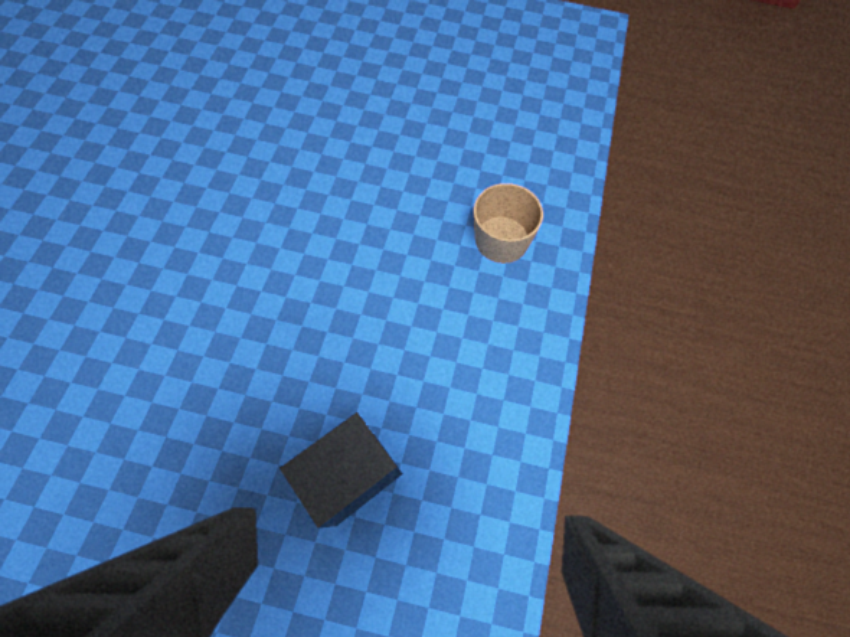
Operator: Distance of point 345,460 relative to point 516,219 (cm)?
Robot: About 29.5 cm
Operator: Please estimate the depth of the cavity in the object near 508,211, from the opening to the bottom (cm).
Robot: About 4.4 cm
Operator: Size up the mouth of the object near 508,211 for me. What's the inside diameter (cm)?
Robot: About 6.1 cm
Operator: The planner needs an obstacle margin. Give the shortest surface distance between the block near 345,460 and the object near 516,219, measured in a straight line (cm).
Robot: About 19.8 cm
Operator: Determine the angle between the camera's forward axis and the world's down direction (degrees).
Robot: About 24°
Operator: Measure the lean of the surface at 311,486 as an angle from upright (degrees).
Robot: About 90°
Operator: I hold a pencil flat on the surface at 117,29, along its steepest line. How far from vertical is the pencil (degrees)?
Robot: About 90°
